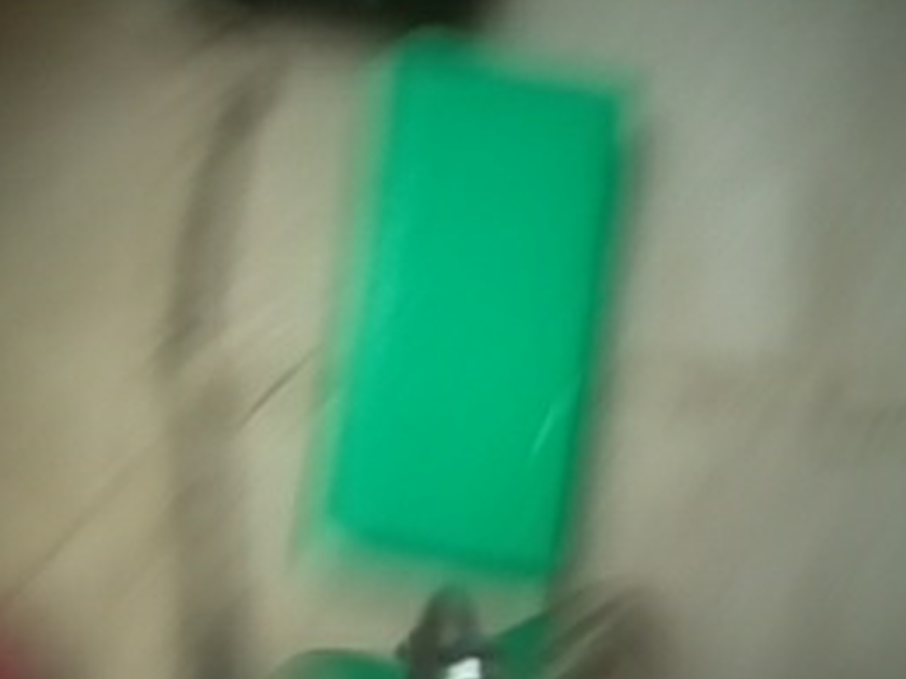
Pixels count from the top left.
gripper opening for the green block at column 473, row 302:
30 millimeters.
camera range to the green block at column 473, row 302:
134 millimeters.
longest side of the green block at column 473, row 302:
60 millimeters.
